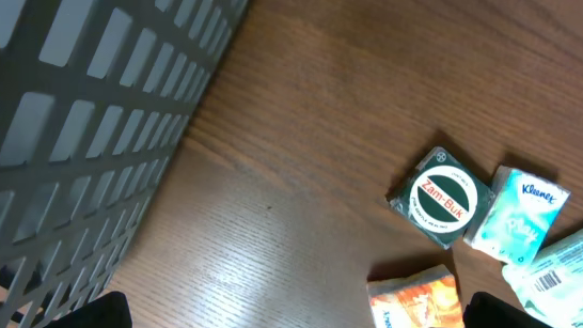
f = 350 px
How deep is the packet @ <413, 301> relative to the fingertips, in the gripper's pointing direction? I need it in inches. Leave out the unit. 5.8
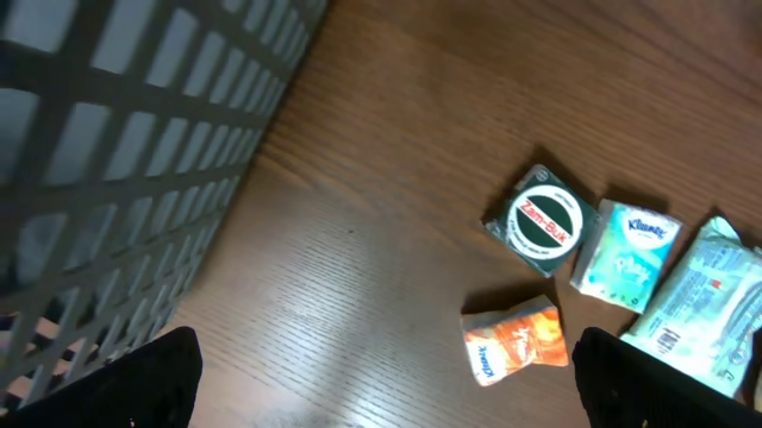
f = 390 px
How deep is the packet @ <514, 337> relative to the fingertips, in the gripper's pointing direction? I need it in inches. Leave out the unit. 5.9
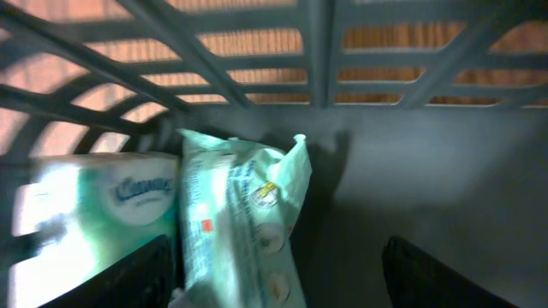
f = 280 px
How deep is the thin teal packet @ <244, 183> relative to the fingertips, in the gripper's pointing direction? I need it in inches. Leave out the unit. 0.6
